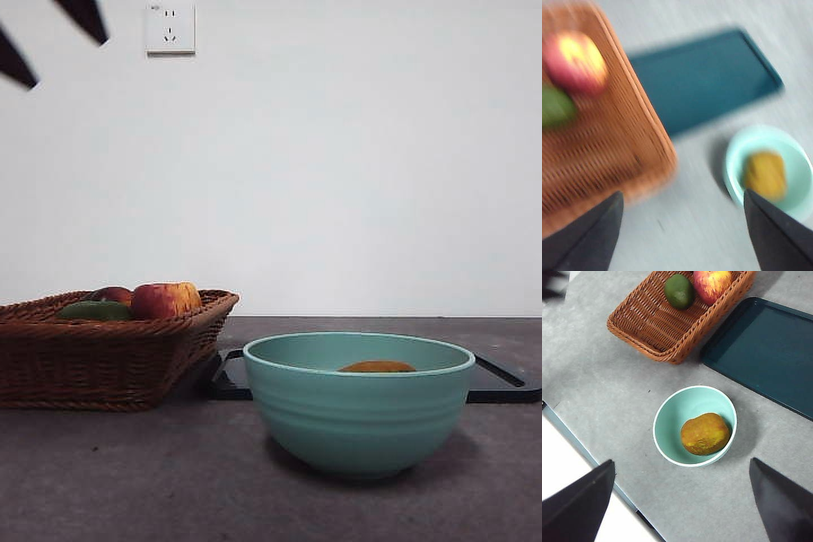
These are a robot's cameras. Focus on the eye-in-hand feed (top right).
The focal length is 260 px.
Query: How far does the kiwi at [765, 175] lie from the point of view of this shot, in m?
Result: I'd estimate 0.330 metres.
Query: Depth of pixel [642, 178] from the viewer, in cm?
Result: About 28.5 centimetres from the camera.
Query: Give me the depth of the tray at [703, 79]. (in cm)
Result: That's 42.3 centimetres.
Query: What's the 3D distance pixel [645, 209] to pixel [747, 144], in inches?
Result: Straight line: 6.5 inches.
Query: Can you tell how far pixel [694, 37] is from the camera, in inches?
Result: Close to 18.1 inches.
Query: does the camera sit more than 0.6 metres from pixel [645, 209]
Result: No
